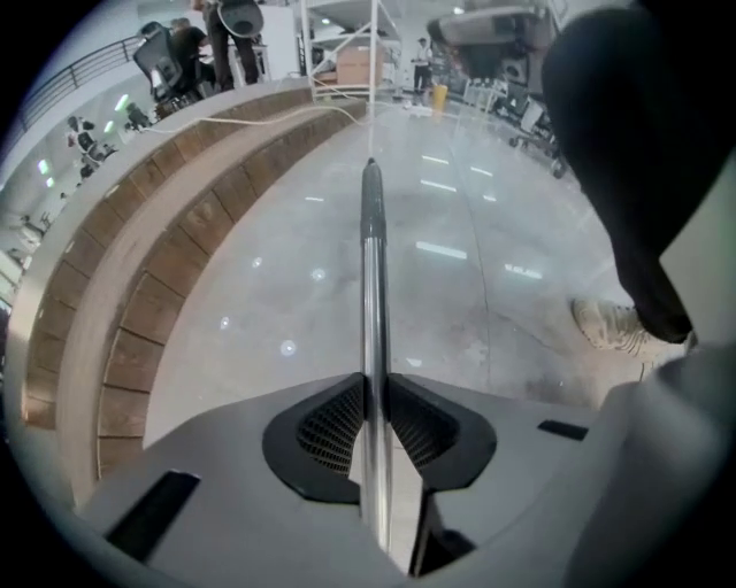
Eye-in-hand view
How much distance separates the camera from pixel (330, 347)? I need it in centimeters.
About 19.1 centimeters from the camera.

Where along the depth axis is the floor at pixel (484, 309), counting from the camera? I need it in centimeters.
Estimated at 22.5 centimeters.

I want to know how far pixel (488, 227) is from pixel (408, 276). I need it in centimeters.
Looks like 23.0 centimeters.

